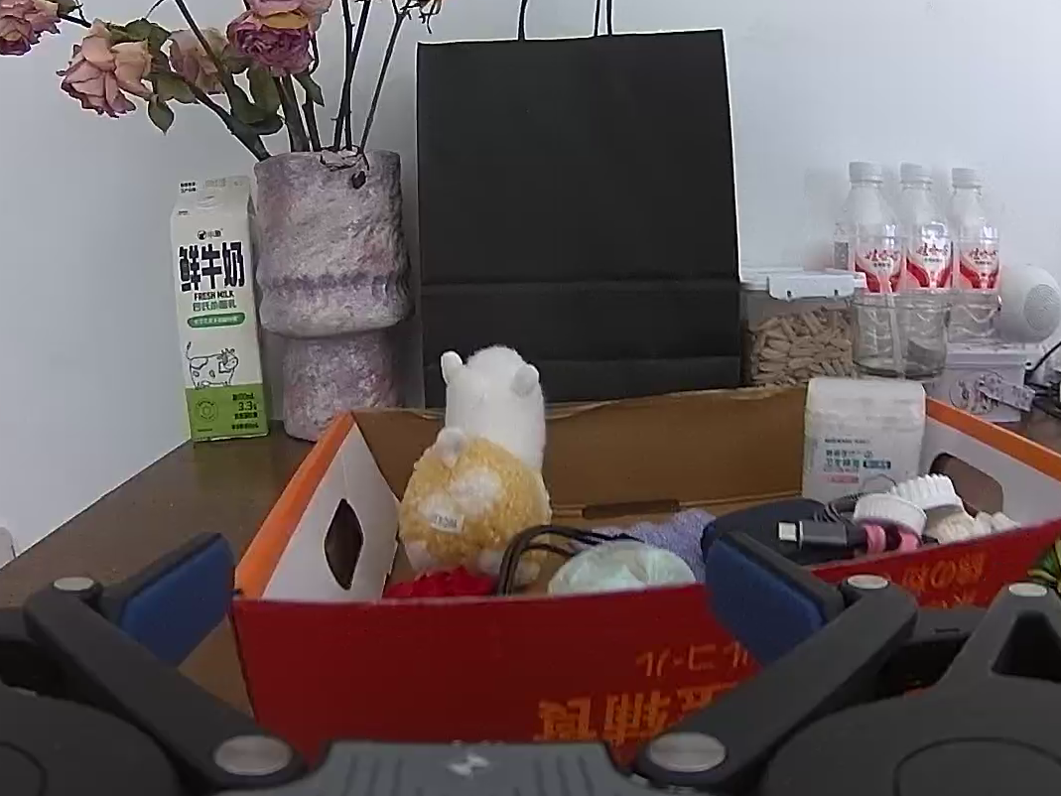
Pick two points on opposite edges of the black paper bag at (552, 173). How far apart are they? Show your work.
Real size: about 24.5 cm
Endpoints: (419, 179), (732, 166)
Apparent size = sqrt((732 - 419)^2 + (179 - 166)^2) = 313 px
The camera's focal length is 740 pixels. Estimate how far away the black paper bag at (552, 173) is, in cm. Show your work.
Depth = focal length * real size / apparent size = 740 * 24.5 / 313 = 57.9 cm
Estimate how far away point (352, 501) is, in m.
0.34
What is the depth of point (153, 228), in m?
0.71
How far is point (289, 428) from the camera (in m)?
0.63
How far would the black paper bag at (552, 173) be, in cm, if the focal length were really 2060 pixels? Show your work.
Depth = focal length * real size / apparent size = 2060 * 24.5 / 313 = 161.2 cm
